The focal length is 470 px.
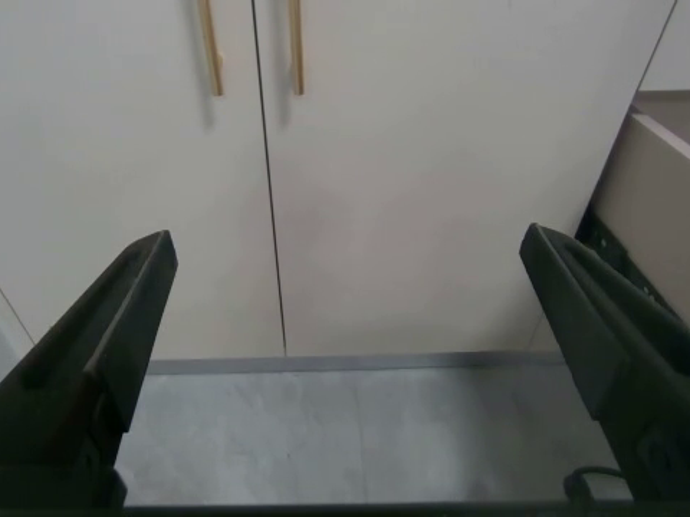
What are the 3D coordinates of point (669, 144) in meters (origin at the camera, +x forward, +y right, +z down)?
(0.495, 0.333, -0.118)

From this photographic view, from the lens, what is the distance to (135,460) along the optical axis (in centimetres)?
72.2

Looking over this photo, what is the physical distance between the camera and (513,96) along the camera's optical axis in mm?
499

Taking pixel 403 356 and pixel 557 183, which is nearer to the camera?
pixel 557 183

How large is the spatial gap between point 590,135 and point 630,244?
0.138 m

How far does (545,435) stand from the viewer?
31.19 inches

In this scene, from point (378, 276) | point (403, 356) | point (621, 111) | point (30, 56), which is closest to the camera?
point (30, 56)

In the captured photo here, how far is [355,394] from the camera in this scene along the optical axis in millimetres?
851

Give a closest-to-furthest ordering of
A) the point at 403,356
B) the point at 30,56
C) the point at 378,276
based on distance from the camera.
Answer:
the point at 30,56, the point at 378,276, the point at 403,356

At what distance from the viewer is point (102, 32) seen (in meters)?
0.416

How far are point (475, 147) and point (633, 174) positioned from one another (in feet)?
0.617

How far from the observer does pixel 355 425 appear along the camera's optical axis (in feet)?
2.623

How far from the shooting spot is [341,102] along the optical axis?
486 millimetres

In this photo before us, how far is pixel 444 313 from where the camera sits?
72.0 cm

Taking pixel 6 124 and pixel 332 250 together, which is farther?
pixel 332 250

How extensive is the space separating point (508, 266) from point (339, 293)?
0.239m

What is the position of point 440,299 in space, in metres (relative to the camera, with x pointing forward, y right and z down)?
(0.697, 0.139, 0.061)

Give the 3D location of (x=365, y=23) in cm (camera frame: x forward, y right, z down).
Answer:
(43.8, 1.8, -22.1)

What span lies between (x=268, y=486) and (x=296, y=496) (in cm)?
4.8

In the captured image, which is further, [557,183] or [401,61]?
[557,183]

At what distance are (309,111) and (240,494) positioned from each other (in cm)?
57.0

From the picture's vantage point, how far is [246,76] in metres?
0.458

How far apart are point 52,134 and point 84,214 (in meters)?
0.106
